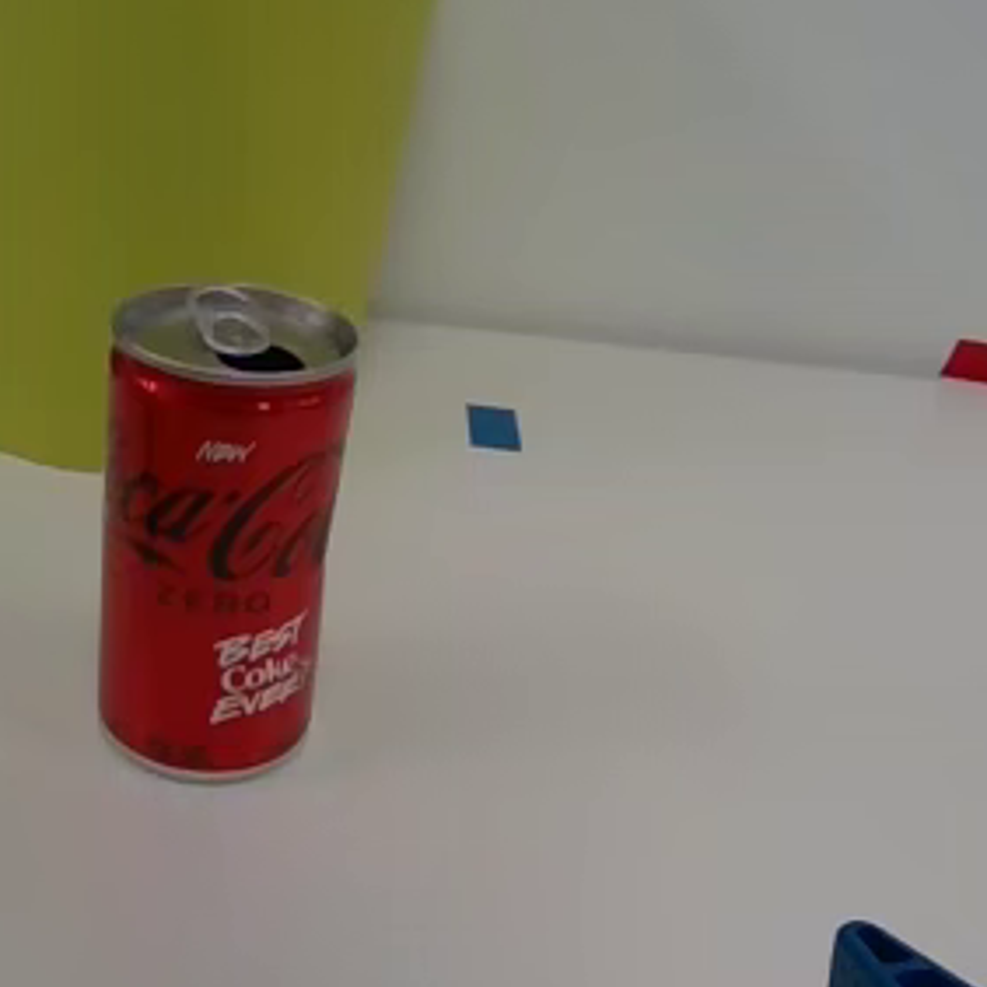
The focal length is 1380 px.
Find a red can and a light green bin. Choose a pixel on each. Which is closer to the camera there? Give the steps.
Red can: at (222, 533), depth ≈ 28.5 cm
Light green bin: at (148, 22), depth ≈ 36.9 cm
Compare the depths: 28.5 < 36.9
Closer to the camera: red can
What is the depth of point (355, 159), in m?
0.424
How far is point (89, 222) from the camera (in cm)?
40.2
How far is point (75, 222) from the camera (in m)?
0.403
